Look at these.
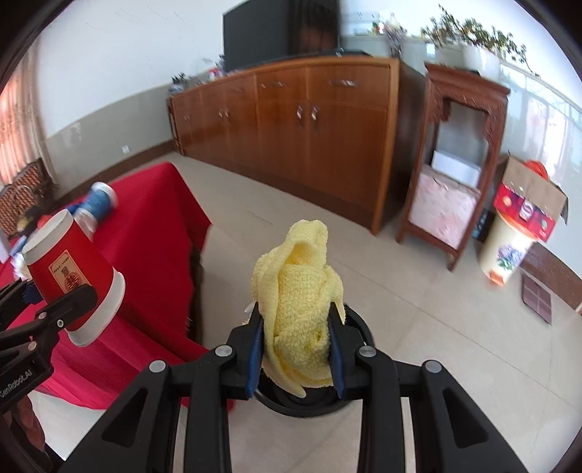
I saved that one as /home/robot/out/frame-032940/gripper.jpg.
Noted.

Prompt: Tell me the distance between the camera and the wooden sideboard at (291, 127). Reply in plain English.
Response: Its depth is about 99.5cm.

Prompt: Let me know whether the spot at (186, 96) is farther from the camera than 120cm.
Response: Yes

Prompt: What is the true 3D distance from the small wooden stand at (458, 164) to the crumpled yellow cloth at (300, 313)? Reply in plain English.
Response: My estimate is 100.2cm.

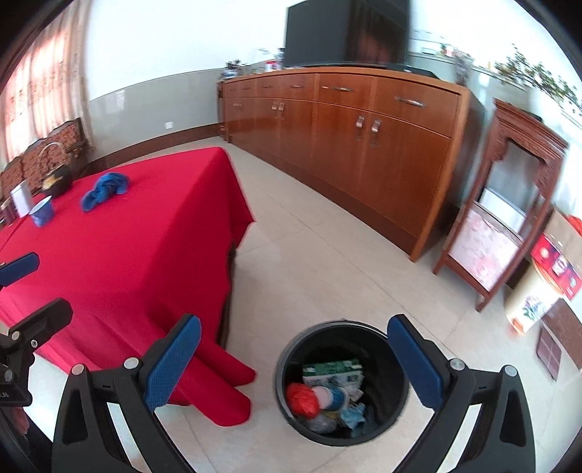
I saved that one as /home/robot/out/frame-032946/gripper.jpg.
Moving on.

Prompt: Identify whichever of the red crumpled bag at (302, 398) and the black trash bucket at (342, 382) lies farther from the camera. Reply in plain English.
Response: The black trash bucket sits farther back.

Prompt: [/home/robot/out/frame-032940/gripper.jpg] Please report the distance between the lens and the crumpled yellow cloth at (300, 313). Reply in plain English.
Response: Estimated at 9.5cm.

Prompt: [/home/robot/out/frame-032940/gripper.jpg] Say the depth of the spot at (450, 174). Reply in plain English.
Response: Estimated at 75.3cm.

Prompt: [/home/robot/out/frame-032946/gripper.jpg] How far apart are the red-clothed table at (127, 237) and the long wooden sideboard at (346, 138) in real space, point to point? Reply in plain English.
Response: Around 102.6cm.

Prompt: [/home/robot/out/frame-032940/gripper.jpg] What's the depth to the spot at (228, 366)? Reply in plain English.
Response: That's 7.1cm.

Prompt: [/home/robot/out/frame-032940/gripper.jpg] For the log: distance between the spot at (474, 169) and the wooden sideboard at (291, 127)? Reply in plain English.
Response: Close to 88.1cm.

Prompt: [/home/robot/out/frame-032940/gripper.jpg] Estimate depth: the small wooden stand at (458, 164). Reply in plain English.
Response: 70.0cm or so.

